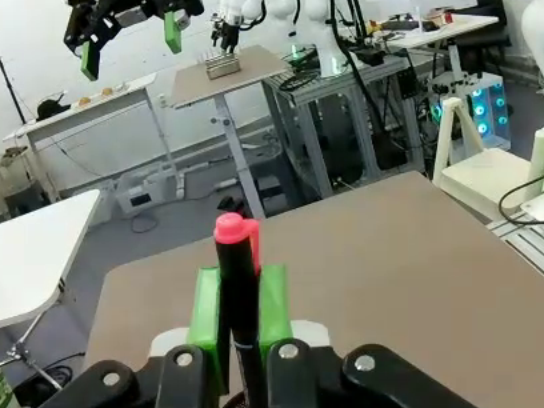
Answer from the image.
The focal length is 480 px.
depth of the pen at column 238, row 286 (feet): 0.5
depth of the spot at column 114, row 92 (feet): 11.1
depth of the spot at column 144, row 52 (feet): 12.4
